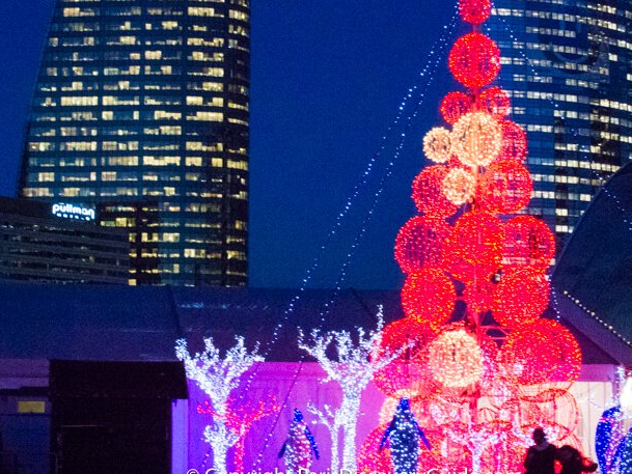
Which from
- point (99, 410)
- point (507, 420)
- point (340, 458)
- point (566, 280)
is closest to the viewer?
point (99, 410)

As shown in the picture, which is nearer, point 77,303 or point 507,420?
point 507,420

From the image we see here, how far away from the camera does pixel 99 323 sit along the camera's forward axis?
24.6m

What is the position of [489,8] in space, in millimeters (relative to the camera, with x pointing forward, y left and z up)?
(19825, -2856, 3763)

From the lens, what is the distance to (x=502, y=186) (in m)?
18.8

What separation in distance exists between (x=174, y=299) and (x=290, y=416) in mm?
4280

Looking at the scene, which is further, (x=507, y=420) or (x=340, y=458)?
(x=340, y=458)

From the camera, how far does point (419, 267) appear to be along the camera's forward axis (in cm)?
1899

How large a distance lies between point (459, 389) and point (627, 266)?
106ft

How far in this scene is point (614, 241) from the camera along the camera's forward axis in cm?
5153

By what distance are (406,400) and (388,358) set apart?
4534mm

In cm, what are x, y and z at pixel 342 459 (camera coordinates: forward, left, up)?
(2266, -51, -417)

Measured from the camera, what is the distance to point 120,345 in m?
23.7

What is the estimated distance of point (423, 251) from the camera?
62.5 ft

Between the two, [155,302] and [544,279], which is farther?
[155,302]

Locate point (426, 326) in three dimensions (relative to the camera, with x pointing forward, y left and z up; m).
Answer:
(19.15, -1.75, -1.42)

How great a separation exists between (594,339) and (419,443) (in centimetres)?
978

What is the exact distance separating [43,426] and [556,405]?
383 inches

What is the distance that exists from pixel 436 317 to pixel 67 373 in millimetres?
5582

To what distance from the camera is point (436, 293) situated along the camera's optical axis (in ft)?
60.4

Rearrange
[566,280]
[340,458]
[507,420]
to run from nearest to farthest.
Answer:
[507,420] → [340,458] → [566,280]

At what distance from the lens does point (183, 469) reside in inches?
885

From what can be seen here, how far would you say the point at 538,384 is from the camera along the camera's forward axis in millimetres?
18515
